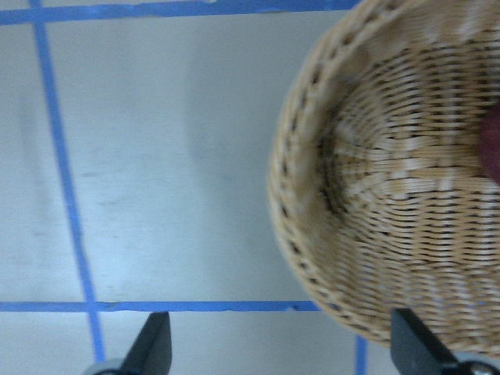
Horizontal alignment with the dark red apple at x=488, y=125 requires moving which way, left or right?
Hmm, right.
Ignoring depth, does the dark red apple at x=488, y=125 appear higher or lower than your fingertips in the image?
The dark red apple at x=488, y=125 is higher in the image.
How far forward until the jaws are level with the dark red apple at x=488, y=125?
That'd be 9.4 centimeters.
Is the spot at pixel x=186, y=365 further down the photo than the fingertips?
Yes.
